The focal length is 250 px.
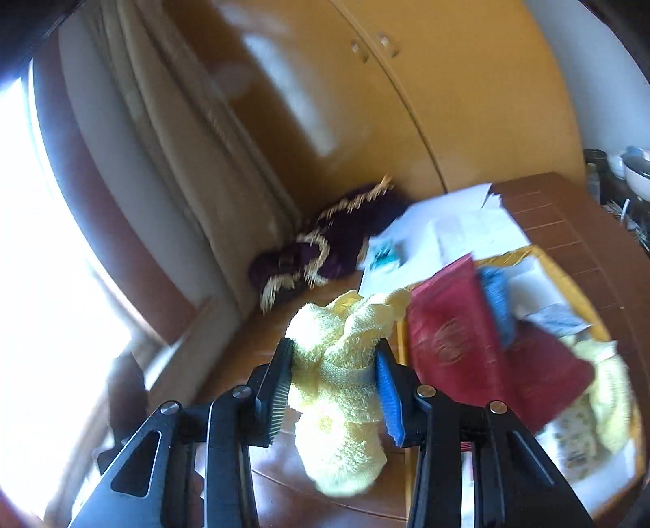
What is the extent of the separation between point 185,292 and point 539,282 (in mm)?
613

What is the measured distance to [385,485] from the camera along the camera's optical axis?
15.5 centimetres

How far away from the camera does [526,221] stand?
31.6 centimetres

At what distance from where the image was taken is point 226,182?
1.662ft

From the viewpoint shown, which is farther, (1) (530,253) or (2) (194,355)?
(2) (194,355)

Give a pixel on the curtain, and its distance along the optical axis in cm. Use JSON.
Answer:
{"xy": [195, 154], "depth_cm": 43.5}

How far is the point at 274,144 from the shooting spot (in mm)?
611

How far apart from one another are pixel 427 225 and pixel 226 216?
1.370ft

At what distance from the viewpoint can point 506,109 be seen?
14.01 inches

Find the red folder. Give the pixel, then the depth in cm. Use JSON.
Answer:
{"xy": [447, 345], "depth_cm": 16.8}

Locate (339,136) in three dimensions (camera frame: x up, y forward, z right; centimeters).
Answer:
(35.4, 55.1, 2.0)

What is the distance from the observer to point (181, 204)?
47.4cm

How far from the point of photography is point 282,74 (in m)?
0.469

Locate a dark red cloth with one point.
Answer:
(544, 373)

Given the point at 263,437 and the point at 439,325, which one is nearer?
the point at 263,437

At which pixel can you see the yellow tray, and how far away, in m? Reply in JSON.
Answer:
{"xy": [524, 253], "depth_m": 0.233}

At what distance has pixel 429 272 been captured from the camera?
354mm

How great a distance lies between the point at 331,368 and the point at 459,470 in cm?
7.1

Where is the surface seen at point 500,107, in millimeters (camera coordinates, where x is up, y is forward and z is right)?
(382, 359, 377)

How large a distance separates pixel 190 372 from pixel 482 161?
2.590 feet

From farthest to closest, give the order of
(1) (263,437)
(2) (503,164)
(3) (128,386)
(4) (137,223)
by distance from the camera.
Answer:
(2) (503,164), (4) (137,223), (3) (128,386), (1) (263,437)

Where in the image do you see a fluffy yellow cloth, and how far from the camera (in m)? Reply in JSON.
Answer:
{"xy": [341, 365], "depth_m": 0.104}
